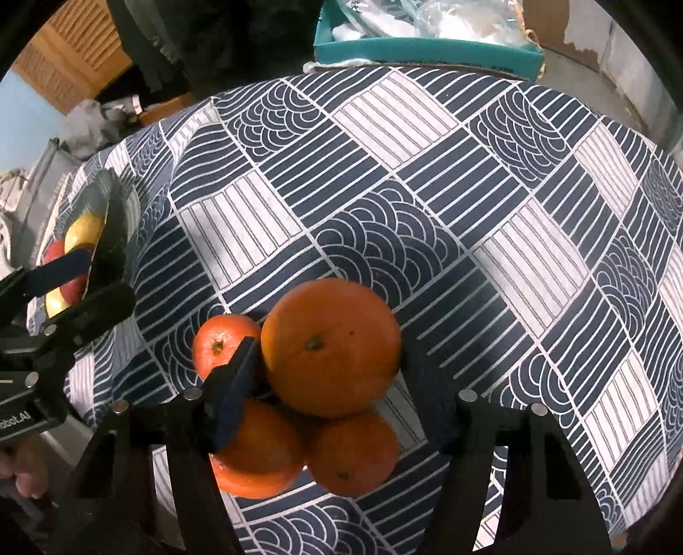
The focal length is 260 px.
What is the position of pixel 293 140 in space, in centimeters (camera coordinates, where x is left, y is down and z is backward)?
(2.9, -10.9, -19.0)

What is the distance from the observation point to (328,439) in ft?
0.33

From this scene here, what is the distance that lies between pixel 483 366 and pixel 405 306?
0.06 metres

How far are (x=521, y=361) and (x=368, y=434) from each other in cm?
10.1

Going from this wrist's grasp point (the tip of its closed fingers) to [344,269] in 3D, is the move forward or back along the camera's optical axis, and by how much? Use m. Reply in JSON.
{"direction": "forward", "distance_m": 0.032}

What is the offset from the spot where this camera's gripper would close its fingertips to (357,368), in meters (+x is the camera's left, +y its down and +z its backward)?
(-0.009, -0.001, 0.033)

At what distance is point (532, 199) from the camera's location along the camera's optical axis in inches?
5.50

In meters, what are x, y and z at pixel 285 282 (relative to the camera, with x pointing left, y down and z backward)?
(0.028, 0.004, -0.165)

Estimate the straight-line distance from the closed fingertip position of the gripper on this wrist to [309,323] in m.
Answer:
0.04

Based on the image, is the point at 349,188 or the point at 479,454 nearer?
the point at 479,454

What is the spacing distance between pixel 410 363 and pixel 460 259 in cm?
8.3

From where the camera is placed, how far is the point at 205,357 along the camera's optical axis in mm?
119

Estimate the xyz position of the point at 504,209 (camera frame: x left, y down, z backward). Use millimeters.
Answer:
(-117, -45, -145)

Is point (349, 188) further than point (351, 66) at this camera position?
No

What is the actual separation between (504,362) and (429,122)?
0.17m

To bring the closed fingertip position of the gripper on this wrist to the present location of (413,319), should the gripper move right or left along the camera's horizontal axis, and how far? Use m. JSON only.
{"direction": "right", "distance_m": 0.047}

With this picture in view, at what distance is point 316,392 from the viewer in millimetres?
97

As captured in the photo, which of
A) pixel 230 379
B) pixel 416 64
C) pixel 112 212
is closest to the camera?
pixel 230 379

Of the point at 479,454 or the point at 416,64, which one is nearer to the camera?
the point at 479,454

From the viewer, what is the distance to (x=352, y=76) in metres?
0.18

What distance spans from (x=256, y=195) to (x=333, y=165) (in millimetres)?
61

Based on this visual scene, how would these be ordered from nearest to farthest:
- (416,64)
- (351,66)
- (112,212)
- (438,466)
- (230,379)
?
(230,379) < (438,466) < (112,212) < (416,64) < (351,66)

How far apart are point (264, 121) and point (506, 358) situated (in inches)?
10.14

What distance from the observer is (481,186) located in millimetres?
152

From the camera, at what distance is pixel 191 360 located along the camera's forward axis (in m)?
0.16

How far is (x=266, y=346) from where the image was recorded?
10.7 centimetres

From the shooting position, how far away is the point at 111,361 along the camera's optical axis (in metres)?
0.18
